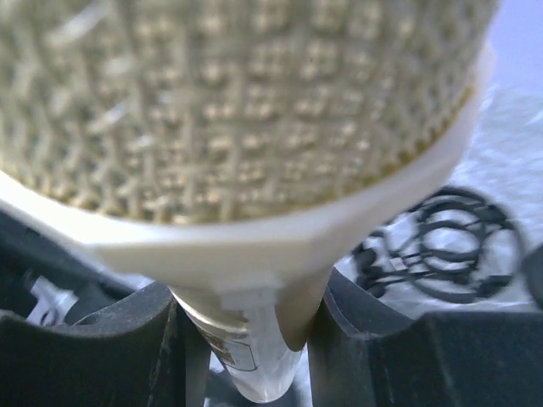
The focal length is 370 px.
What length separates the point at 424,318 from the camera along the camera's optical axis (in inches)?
1.31

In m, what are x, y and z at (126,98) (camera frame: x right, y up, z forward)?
(-0.015, 0.011, 0.038)

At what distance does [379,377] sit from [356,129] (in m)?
0.031

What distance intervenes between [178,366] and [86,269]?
0.193 meters

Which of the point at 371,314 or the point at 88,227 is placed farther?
the point at 371,314

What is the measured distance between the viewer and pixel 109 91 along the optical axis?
1.49 inches

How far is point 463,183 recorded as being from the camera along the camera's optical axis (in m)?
0.501

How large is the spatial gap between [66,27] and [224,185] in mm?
22

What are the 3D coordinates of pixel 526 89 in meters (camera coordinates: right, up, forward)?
(0.381, 0.171, 0.540)

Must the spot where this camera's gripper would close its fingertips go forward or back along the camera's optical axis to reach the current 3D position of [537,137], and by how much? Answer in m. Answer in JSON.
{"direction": "forward", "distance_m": 0.348}

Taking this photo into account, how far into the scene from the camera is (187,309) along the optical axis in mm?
76

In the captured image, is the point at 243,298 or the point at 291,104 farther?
the point at 243,298

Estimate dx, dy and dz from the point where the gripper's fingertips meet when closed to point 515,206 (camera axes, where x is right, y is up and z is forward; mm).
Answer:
(315, 14, 314)

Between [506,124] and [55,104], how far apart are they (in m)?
0.615

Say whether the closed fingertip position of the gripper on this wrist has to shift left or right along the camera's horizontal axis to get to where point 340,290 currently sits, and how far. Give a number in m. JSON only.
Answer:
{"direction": "right", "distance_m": 0.022}

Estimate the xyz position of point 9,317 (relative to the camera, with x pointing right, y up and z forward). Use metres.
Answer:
(-0.025, -0.011, 0.035)

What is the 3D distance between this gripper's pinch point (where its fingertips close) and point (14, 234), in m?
0.172

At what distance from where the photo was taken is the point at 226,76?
37 millimetres

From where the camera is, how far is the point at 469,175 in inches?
19.85

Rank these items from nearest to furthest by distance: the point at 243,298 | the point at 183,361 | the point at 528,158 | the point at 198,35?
the point at 198,35
the point at 243,298
the point at 183,361
the point at 528,158

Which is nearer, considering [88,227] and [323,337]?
[88,227]

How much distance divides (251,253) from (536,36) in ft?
1.971

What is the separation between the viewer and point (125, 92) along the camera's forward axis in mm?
38

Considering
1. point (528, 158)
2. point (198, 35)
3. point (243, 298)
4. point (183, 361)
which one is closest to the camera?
point (198, 35)

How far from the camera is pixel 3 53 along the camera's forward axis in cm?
3.6

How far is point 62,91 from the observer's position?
1.50 inches
